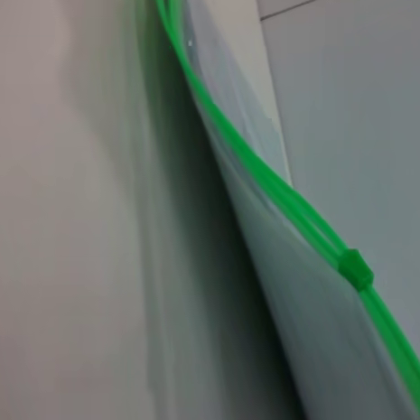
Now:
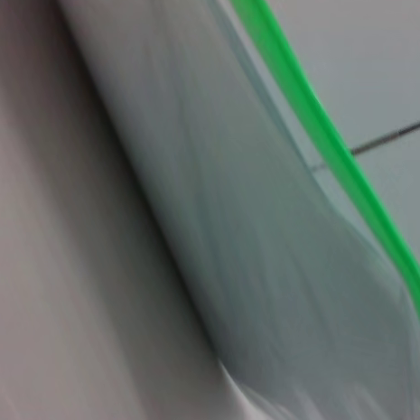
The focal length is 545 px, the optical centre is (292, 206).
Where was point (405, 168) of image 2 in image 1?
out of view
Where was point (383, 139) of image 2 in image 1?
out of view
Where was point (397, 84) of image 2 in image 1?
out of view
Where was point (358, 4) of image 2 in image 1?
out of view
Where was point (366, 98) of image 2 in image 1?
out of view
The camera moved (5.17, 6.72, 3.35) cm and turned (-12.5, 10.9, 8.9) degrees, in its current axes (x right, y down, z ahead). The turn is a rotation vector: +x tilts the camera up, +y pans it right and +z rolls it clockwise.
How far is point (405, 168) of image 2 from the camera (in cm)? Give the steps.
Same point in image 1: out of view, so can't triangulate
Depth by eye ≈ 38.0 cm
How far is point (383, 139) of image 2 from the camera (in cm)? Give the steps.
Same point in image 1: out of view, so can't triangulate
Depth by eye ≈ 38.3 cm
